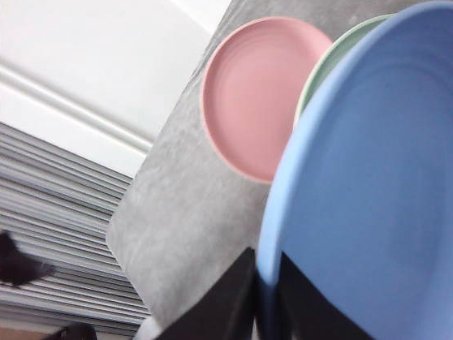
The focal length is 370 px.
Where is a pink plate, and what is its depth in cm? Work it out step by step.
Location: (257, 71)
Opposite edges: (224, 157), (285, 18)
Size in pixels = √((285 − 224)² + (157 − 18)²) = 152 px
Actual size ≈ 17.7 cm
Depth = focal length × actual size ÷ size in pixels = 370 × 17.7 ÷ 152 = 43.1 cm
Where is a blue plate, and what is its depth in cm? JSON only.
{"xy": [390, 207], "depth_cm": 14.7}
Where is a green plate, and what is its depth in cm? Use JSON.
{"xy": [347, 40], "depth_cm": 28.5}
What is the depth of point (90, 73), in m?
1.395
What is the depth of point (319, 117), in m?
0.093
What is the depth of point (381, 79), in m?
0.133
